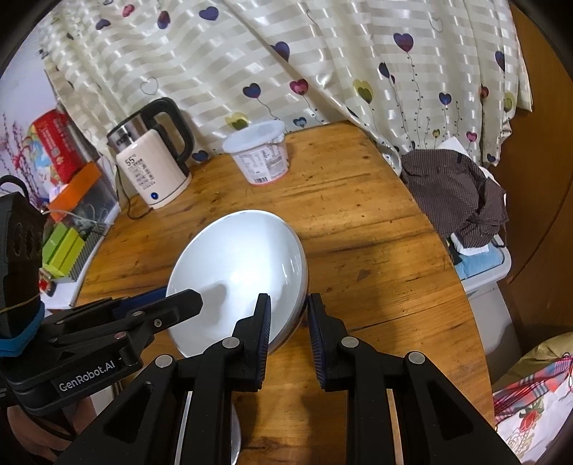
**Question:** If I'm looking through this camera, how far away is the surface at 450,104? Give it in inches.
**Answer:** Estimated at 17.9 inches.

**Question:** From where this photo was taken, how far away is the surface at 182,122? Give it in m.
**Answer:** Its depth is about 0.401 metres.

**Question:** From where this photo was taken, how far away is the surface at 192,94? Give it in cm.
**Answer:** Depth: 44.7 centimetres.

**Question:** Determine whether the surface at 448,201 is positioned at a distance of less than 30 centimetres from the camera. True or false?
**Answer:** false

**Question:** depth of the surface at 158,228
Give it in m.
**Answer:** I'd say 0.417 metres.

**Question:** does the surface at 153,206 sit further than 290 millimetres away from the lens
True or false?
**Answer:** true

